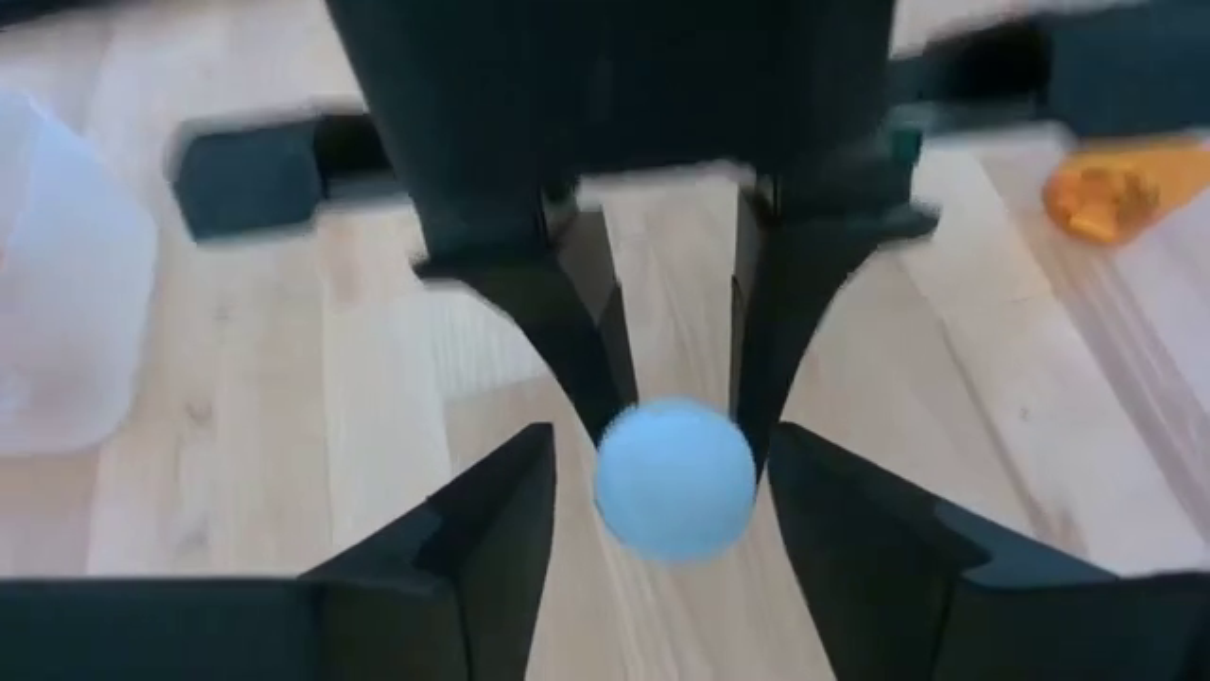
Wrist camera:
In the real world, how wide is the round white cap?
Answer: Approx. 27 millimeters
